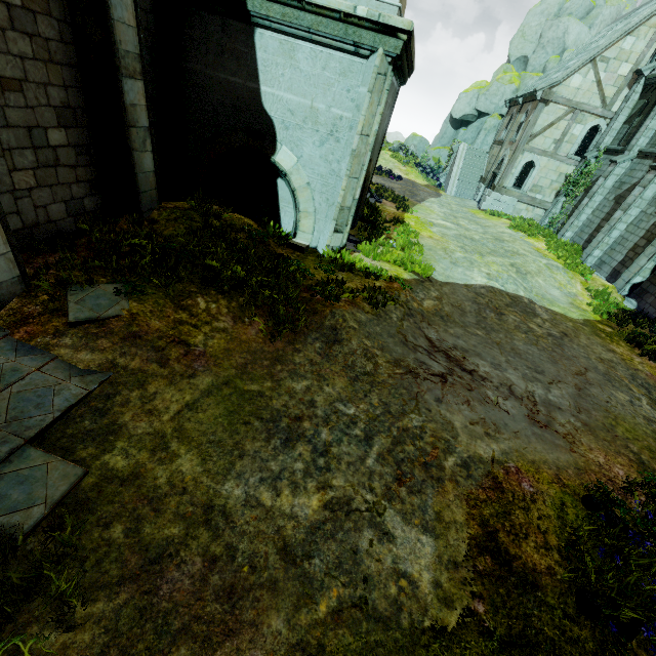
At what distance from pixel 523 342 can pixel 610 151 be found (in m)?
19.8

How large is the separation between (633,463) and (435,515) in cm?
432

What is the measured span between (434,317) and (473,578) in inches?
223

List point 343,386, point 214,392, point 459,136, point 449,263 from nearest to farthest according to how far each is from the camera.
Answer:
point 214,392
point 343,386
point 449,263
point 459,136

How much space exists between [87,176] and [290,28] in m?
5.04

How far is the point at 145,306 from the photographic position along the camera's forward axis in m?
5.27

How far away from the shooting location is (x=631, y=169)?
56.9 ft

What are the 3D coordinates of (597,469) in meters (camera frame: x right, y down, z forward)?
(4.35, 2.30, 5.30)

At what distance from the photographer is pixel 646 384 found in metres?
8.42

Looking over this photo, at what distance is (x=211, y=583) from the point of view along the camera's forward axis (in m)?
3.08

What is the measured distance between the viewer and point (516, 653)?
10.0 ft

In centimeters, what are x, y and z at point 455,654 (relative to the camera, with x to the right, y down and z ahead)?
(114, 292, 294)

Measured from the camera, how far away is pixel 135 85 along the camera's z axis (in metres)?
6.03

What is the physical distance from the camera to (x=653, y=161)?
52.9 ft

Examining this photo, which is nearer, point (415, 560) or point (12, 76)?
point (415, 560)

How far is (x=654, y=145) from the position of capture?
651 inches

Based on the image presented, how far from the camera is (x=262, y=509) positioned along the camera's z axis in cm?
369

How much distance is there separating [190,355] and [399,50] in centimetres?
688

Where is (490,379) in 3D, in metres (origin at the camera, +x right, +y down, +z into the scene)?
(3.30, 1.05, 6.66)

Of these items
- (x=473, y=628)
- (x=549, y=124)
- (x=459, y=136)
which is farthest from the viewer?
(x=459, y=136)

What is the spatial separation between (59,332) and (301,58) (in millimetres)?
6996

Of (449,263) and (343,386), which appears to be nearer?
(343,386)

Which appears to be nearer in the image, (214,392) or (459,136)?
(214,392)
